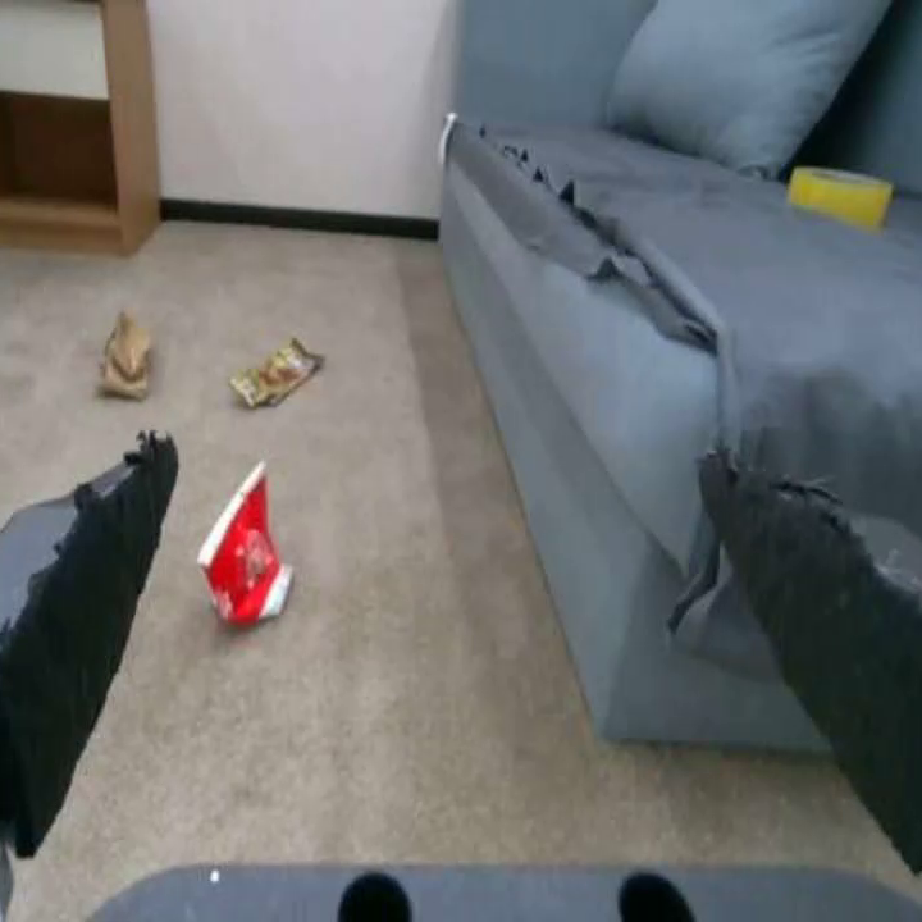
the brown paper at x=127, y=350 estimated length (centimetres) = 14.4
